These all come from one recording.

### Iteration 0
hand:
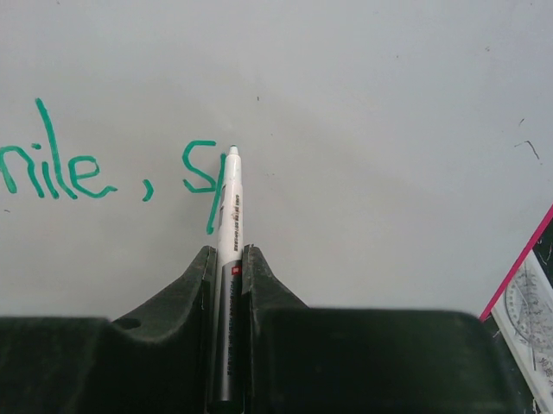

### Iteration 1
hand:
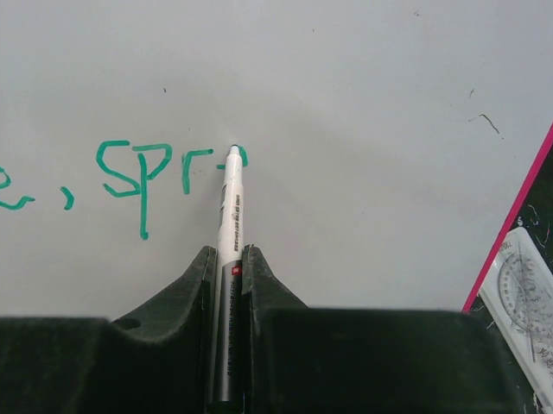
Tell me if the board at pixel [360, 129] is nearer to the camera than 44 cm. Yes.
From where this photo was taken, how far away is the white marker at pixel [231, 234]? 14.3 cm.
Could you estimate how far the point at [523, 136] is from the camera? 21.8 cm.
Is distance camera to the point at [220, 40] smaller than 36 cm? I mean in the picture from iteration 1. Yes.
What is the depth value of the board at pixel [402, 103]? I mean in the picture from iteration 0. 20.2 cm.
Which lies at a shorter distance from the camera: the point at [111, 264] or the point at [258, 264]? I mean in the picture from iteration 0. The point at [258, 264].
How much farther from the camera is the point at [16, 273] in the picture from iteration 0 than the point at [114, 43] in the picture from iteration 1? 6.9 cm.
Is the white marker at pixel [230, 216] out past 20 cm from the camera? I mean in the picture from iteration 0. No.
